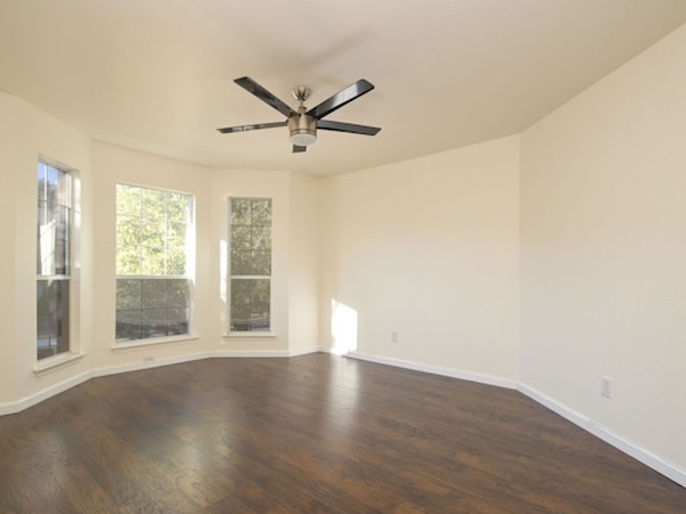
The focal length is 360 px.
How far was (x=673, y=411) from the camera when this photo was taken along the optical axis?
2003mm

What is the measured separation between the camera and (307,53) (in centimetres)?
231

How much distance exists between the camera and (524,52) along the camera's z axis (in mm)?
2251

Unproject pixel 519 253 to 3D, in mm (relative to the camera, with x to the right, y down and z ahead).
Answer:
(1834, -39, 3689)

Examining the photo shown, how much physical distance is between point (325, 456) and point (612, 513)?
159 cm

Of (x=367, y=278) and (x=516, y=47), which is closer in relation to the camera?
(x=516, y=47)

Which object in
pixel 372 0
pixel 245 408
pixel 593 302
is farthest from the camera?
pixel 245 408

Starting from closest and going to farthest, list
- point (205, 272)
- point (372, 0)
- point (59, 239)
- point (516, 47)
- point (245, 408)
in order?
point (372, 0), point (516, 47), point (245, 408), point (59, 239), point (205, 272)

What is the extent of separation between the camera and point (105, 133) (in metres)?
3.86

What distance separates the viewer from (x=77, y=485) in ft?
6.78

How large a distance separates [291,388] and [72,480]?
6.24ft

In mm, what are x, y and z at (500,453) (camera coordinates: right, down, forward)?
(1061, 1321, 2368)

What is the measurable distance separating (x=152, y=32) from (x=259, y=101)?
0.91 metres

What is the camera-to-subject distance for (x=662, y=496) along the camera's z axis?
1875 mm

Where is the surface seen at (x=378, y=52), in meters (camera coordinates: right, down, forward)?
(0.23, -1.28, 2.28)

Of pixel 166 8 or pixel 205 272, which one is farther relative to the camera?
pixel 205 272

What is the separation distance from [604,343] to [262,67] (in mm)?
3080

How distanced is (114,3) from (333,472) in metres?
2.85

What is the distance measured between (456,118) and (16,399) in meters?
4.53

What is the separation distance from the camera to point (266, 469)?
7.21 feet

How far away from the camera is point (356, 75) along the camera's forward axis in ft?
8.32

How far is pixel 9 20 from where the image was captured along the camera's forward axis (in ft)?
6.88

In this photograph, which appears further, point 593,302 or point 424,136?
point 424,136
